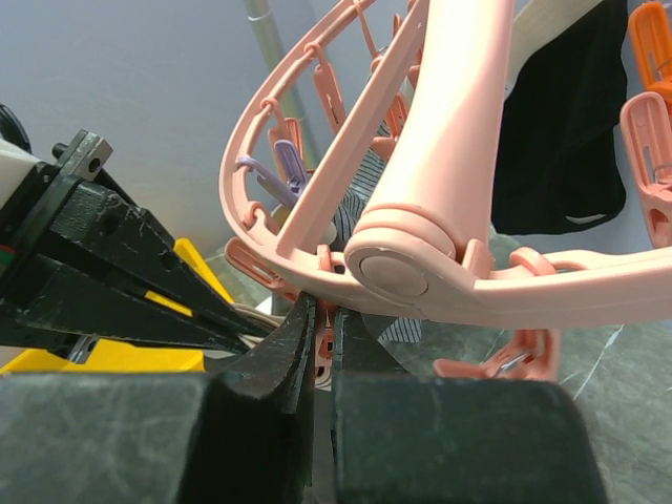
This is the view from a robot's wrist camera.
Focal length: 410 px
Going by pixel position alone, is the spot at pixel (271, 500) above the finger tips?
no
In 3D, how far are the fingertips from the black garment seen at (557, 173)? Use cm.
32.6 centimeters
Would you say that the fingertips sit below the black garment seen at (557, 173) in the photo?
yes
